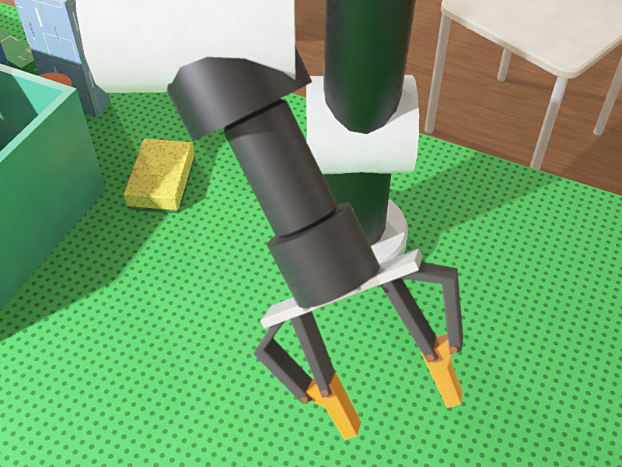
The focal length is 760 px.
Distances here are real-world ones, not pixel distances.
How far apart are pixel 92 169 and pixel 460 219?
47.5cm

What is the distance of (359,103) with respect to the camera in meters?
0.722

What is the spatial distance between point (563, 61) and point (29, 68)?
1330 millimetres

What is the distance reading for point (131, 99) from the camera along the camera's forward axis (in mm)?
1136

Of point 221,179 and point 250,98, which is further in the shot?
point 221,179

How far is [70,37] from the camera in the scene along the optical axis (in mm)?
1009

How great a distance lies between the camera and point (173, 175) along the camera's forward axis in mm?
990

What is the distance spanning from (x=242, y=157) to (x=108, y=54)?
0.092 metres

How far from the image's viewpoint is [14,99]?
0.938 metres

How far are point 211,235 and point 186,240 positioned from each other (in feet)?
0.104

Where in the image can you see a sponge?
(159, 176)

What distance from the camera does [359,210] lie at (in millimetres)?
851

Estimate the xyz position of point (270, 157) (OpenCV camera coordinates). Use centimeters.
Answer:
(-2.3, -4.3, 43.2)

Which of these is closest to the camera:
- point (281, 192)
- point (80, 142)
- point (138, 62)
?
point (138, 62)

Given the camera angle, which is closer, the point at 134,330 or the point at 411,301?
the point at 411,301

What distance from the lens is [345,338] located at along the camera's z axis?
0.866 m

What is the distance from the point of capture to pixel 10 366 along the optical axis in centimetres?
84.1

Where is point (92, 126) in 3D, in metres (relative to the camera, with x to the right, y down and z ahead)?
(-0.314, -0.154, 1.097)
